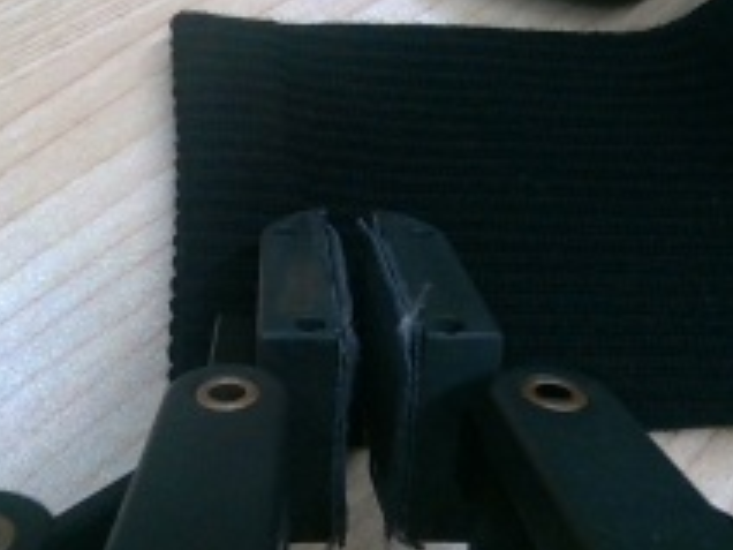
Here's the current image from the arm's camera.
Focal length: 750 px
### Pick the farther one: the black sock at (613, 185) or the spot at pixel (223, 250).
The black sock at (613, 185).

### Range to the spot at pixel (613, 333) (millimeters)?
~116 millimeters.

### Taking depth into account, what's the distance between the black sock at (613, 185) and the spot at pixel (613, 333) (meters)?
~0.029 meters.

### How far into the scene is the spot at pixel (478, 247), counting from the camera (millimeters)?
~108 millimeters.

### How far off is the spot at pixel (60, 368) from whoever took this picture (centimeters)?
~10.7 centimeters.

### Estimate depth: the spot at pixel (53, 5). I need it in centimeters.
~13.3 centimeters.

